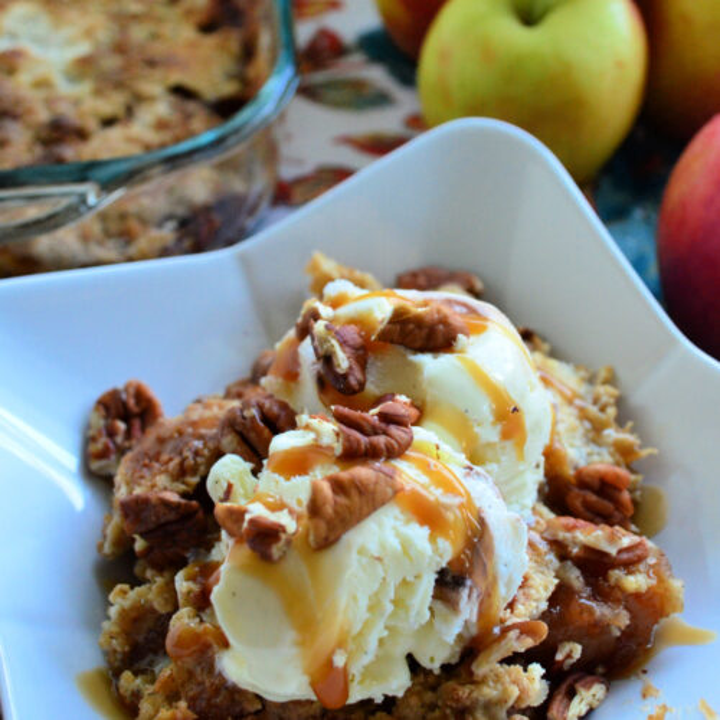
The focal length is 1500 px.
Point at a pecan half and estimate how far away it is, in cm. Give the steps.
Location: (595, 542)
Endpoints: (543, 532), (648, 553)
Size in pixels = √((648 - 543)² + (553 - 532)²) = 107 px
Actual size ≈ 2.2 cm
Depth = focal length × actual size / size in pixels = 1500 × 2.2 / 107 = 30.8 cm
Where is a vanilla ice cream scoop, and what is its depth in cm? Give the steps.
Location: (363, 575)
Endpoints: (213, 604), (522, 523)
Size in pixels = √((522 - 213)² + (604 - 523)²) = 319 px
Actual size ≈ 5.8 cm
Depth = focal length × actual size / size in pixels = 1500 × 5.8 / 319 = 27.3 cm
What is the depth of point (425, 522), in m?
0.273
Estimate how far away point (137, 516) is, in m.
0.312
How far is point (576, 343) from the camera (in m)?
0.372
